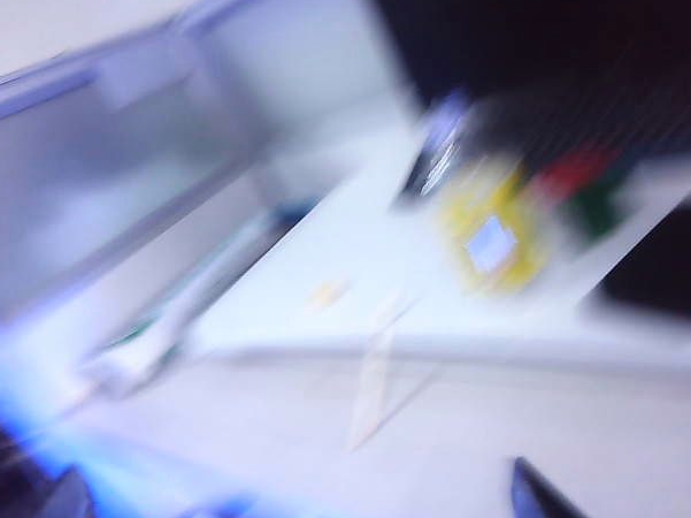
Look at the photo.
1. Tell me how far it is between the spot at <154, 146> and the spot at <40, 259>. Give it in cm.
27.7 cm.
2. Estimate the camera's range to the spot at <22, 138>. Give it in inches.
30.9 in.
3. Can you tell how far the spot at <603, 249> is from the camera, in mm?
430 mm.
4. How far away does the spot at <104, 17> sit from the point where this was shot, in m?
0.876 m.
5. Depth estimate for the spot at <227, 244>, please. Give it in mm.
900 mm.
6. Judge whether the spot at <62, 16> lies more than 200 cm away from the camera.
No.
